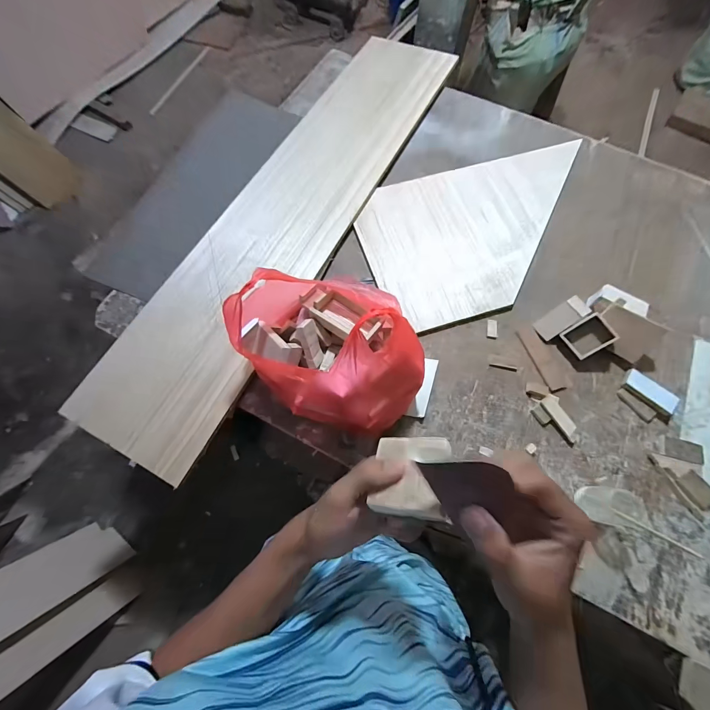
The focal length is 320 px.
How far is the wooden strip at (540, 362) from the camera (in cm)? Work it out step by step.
Opposite edges: (525, 328), (562, 390)
Physical span: about 16.9 cm
Span in the image = sqrt((562 - 525)^2 + (390 - 328)^2) = 72 px
Depth = focal length * physical span / span in the image = 320 * 16.9 / 72 = 75.1 cm
